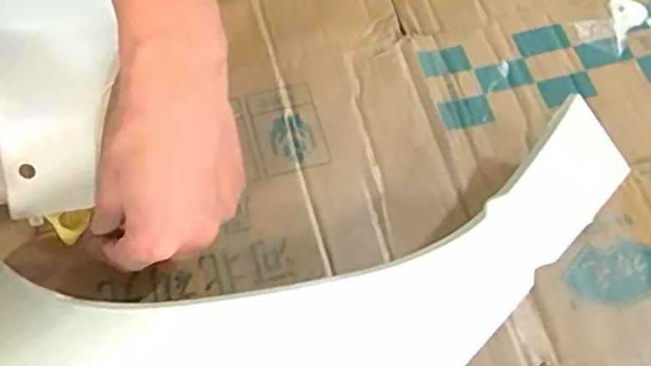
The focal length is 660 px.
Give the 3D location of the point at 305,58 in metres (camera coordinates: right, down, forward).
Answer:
(-0.015, -0.090, 0.462)

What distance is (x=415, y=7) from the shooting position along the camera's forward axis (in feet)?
1.617

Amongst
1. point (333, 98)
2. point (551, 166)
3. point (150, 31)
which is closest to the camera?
point (150, 31)

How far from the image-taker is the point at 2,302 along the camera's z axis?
0.351 metres

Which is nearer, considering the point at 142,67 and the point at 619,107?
the point at 142,67

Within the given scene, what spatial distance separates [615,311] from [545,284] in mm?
44

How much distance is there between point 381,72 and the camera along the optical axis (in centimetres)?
46.4

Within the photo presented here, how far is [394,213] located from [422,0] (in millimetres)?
172

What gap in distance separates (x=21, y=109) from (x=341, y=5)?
236mm

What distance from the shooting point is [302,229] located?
42.0 cm

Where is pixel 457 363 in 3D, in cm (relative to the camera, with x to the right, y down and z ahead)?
(7.3, 10.0, 39.3)

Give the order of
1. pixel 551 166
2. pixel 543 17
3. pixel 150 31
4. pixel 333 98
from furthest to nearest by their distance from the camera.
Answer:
1. pixel 543 17
2. pixel 333 98
3. pixel 551 166
4. pixel 150 31

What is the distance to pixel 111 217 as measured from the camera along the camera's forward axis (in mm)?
376

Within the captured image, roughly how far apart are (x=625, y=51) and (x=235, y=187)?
12.32 inches

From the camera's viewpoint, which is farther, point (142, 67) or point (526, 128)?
point (526, 128)

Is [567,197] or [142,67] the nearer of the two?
[142,67]

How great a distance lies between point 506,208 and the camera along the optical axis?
39.6 centimetres

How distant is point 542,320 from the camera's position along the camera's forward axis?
0.420 meters

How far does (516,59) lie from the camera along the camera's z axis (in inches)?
19.08

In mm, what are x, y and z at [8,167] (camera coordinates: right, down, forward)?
(-190, -9, 379)

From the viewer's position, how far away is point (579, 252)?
1.433ft

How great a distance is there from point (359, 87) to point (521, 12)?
144 mm

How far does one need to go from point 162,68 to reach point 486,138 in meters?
0.244
